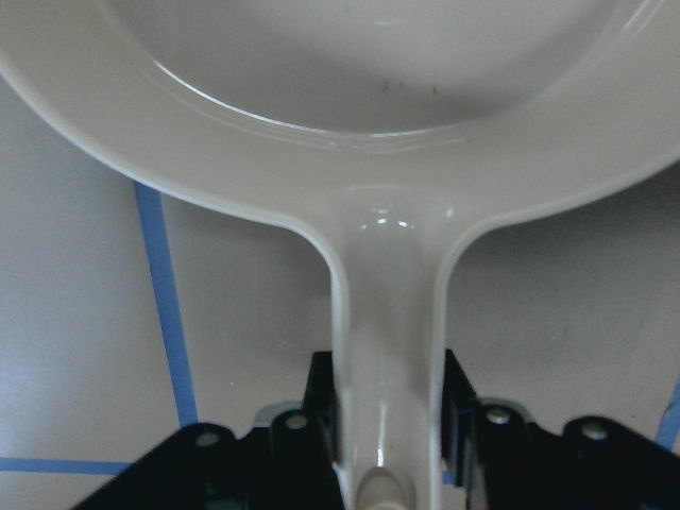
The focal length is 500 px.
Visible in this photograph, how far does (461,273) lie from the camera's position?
209mm

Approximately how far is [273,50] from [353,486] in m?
0.141

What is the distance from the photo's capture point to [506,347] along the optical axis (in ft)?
0.735

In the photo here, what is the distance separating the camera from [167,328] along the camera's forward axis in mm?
225

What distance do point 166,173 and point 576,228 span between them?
0.155 m

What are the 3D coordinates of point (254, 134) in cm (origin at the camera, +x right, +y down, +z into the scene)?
(-3.3, -4.2, 17.3)

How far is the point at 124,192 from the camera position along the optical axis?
198mm

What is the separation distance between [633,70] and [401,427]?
136 mm

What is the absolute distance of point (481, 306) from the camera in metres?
0.215

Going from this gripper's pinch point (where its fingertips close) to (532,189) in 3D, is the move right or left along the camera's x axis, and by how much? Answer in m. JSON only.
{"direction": "right", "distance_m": 0.041}

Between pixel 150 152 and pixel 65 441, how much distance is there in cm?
19.4

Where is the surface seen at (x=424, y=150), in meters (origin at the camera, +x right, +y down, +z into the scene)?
(0.027, -0.037, 0.176)

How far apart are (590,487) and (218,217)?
15.6cm

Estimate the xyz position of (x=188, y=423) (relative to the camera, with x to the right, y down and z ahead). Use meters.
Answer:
(-0.080, 0.085, 0.249)

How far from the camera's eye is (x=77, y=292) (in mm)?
218

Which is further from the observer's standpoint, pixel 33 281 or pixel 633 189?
pixel 33 281

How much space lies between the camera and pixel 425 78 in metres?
0.171

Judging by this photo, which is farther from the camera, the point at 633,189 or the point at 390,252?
the point at 633,189

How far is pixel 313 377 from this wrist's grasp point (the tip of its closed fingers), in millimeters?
32

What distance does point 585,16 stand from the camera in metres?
0.161

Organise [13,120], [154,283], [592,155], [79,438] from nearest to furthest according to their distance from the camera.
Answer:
[592,155], [13,120], [154,283], [79,438]

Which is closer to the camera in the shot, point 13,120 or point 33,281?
point 13,120

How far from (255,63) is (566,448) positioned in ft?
0.481

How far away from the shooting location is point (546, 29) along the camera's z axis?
0.535 ft

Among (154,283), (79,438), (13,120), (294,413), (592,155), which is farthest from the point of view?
(79,438)

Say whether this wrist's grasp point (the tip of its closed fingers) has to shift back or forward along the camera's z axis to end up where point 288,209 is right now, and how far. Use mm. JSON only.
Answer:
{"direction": "back", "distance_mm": 20}

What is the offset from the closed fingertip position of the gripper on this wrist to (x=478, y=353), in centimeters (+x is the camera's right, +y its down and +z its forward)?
(4.8, 0.7, 6.7)
